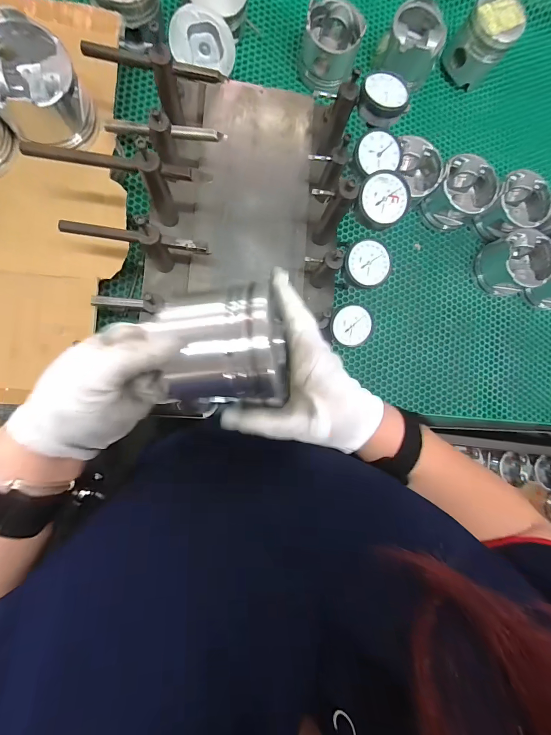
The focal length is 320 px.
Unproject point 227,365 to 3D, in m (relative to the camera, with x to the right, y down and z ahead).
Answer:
(-0.033, -0.001, 0.220)

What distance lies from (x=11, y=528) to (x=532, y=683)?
311 mm

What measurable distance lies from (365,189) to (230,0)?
0.451 metres

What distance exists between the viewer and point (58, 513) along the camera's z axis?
0.252 meters

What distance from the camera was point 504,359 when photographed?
0.667 meters

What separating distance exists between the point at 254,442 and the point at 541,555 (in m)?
0.249

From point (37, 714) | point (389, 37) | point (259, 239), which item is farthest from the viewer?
point (389, 37)

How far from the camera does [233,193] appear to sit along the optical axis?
0.420m

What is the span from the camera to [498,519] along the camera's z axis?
30.5 cm

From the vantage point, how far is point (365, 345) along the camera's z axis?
40.9cm

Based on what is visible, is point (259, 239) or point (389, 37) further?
point (389, 37)

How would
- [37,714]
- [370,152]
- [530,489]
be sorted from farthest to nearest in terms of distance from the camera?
[530,489] → [370,152] → [37,714]

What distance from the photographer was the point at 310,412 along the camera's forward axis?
9.76 inches

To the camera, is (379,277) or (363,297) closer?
(379,277)

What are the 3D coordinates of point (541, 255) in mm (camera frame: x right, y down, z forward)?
(510, -216, 614)

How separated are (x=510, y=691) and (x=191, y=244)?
384 mm

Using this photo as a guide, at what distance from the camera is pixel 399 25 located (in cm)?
54.4

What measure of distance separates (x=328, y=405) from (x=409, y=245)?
19.59 inches

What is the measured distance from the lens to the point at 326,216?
1.243 ft

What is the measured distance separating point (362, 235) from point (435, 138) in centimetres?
48.5

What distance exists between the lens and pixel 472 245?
2.138ft

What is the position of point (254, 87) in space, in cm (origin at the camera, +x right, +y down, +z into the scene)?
(-2.9, -38.4, 43.1)

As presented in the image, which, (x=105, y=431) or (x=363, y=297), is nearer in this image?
(x=105, y=431)
